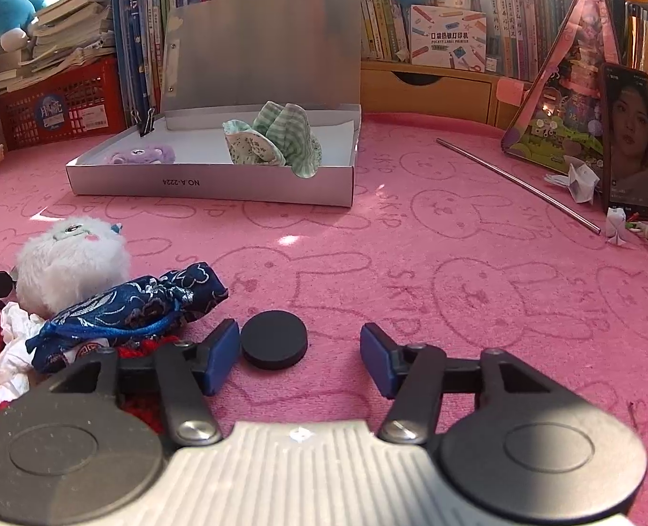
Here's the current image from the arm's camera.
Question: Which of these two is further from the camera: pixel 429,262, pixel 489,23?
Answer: Pixel 489,23

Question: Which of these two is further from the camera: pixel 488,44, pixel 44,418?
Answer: Pixel 488,44

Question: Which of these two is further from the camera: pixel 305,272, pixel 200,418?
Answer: Pixel 305,272

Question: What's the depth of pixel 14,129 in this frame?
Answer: Approximately 0.519 m

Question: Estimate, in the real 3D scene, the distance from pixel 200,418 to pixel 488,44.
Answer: Approximately 0.573 m

